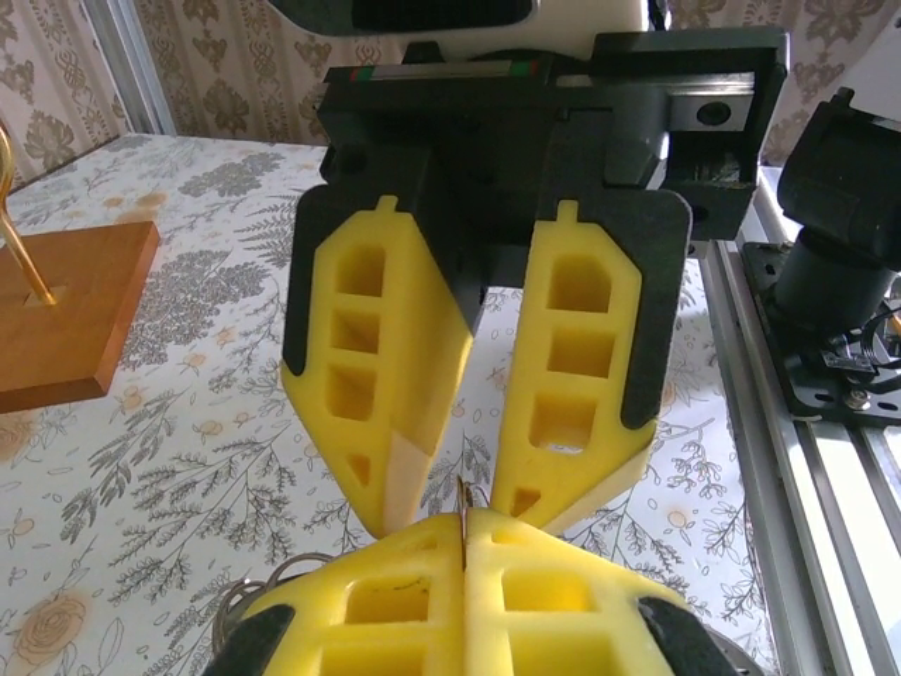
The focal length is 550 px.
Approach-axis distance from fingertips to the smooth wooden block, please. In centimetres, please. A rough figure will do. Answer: 25 cm.
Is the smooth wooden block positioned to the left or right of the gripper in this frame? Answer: Left.
